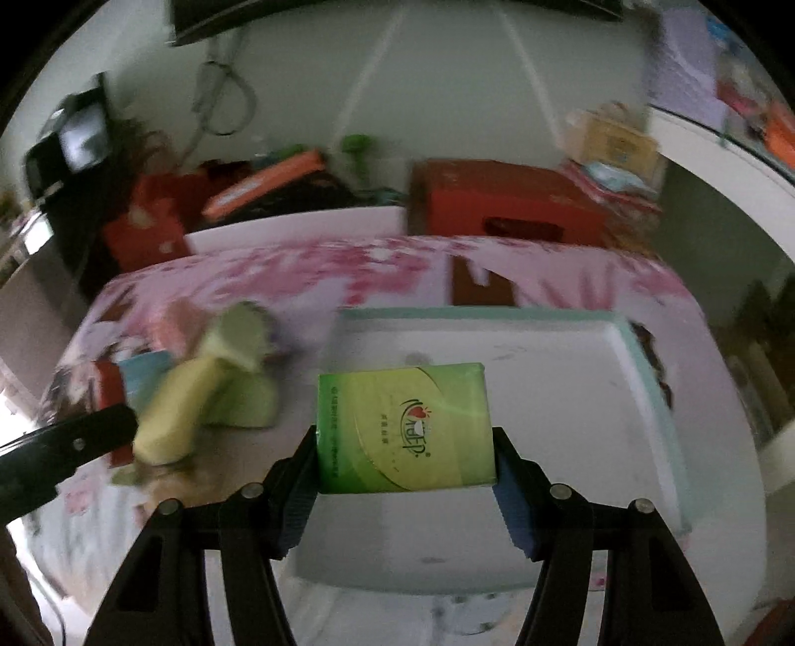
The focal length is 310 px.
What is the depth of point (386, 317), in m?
0.285
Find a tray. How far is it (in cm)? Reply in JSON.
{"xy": [572, 373], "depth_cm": 25.2}
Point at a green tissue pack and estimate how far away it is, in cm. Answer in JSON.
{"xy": [405, 428], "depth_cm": 10.1}
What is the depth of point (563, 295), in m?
0.322
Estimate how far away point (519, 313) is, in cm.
27.4
